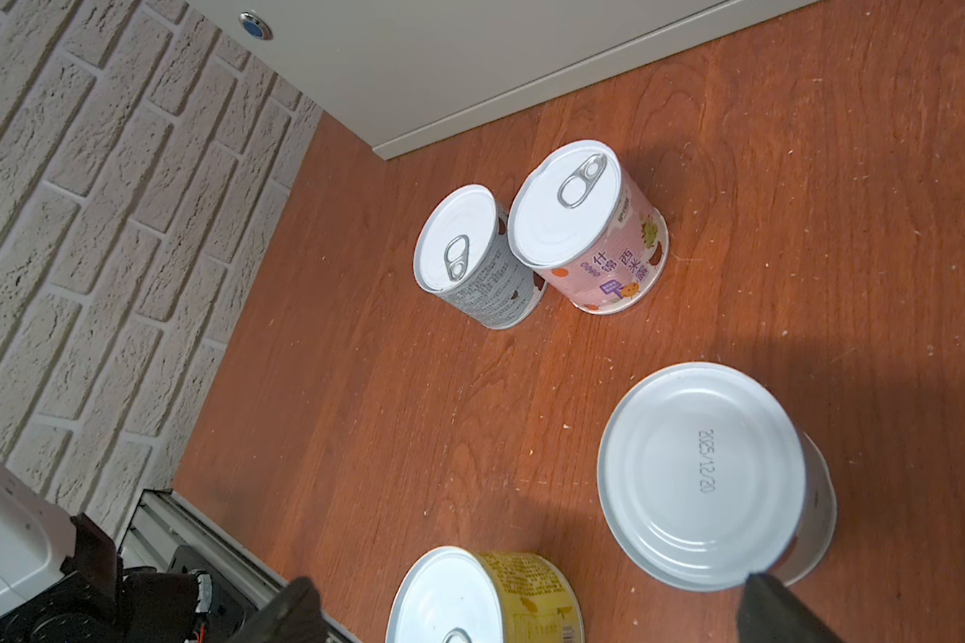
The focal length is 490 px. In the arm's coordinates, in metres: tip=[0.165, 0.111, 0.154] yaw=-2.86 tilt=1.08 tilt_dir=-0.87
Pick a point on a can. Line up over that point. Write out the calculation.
Can: pixel (588, 234)
Spot straight below the gripper: (694, 595)
Gap right in the picture ≈ -0.032 m
Gap up in the picture ≈ 0.153 m
Picture right, in the arm's axes = (cos(yaw), sin(yaw)) = (cos(-2.86), sin(-2.86)) = (-0.961, -0.278)
Picture up, in the arm's axes = (-sin(yaw), cos(yaw)) = (0.278, -0.961)
Move = gap right × picture right + gap up × picture up = -0.032 × (-0.961, -0.278) + 0.153 × (0.278, -0.961) = (0.073, -0.138) m
Target = tip + move = (0.165, 0.111) + (0.073, -0.138) = (0.238, -0.027) m
Length of the move = √(0.073² + (-0.138)²) = 0.156 m
Lined up before moving (within 0.02 m)? 0.156 ≥ 0.02, so no
